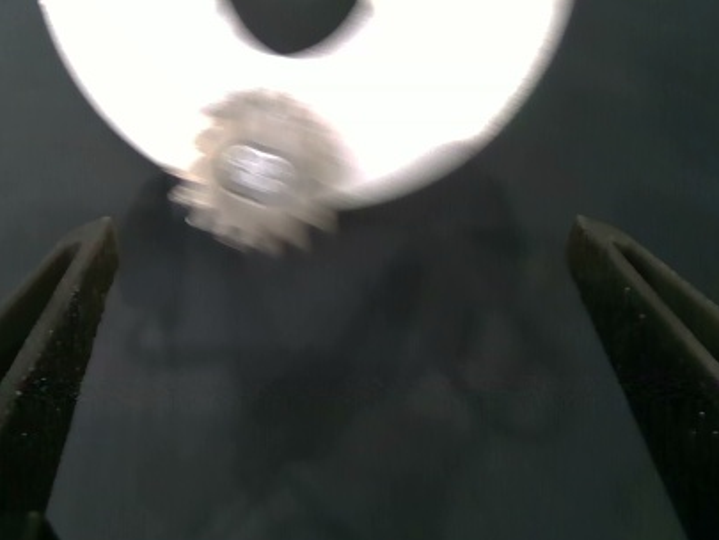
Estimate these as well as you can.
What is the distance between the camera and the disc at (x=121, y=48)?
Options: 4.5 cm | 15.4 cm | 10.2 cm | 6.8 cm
15.4 cm
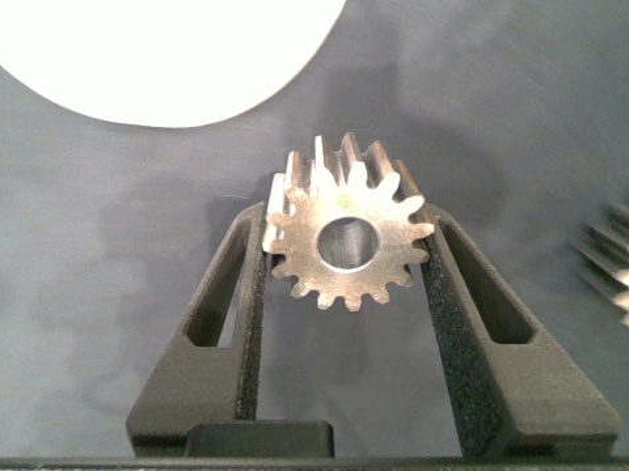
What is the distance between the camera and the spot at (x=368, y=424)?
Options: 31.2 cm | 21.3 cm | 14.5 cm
21.3 cm
